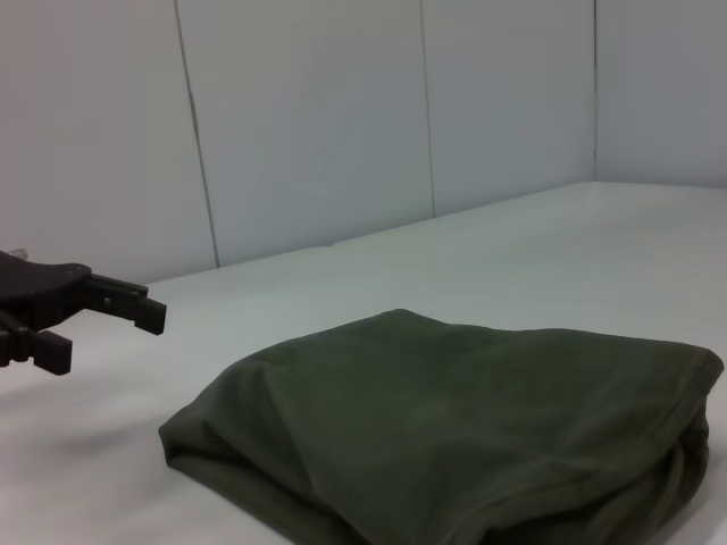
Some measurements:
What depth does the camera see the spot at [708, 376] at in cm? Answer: 39.0
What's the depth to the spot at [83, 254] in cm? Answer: 85.7
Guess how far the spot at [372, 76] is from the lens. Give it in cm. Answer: 104.2
